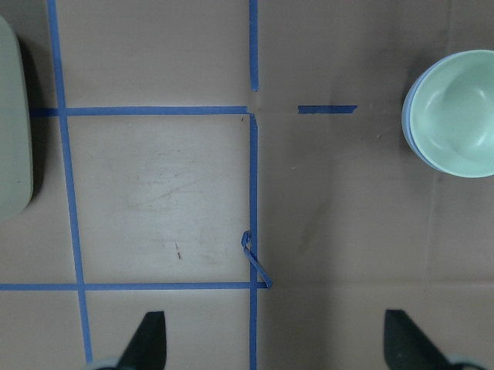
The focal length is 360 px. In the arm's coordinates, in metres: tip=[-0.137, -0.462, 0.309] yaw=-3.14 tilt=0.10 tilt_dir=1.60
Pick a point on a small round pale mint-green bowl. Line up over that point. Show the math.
Small round pale mint-green bowl: at (448, 107)
Where the gripper would land: (257, 182)
Offset right in the picture ≈ 0.236 m
Offset up in the picture ≈ 0.094 m
Picture right, in the arm's axes = (cos(yaw), sin(yaw)) = (cos(-3.14), sin(-3.14)) = (-1.000, -0.002)
Picture up, in the arm's axes = (-sin(yaw), cos(yaw)) = (0.002, -1.000)
Move = offset right * picture right + offset up * picture up = 0.236 * (-1.000, -0.002) + 0.094 * (0.002, -1.000) = (-0.236, -0.094) m
New position = tip + move = (-0.137, -0.462) + (-0.236, -0.094) = (-0.373, -0.556) m
Length of the move = sqrt((-0.236)^2 + (-0.094)^2) = 0.254 m
Lined up before the move (within 0.02 m)? 0.254 >= 0.02, so no
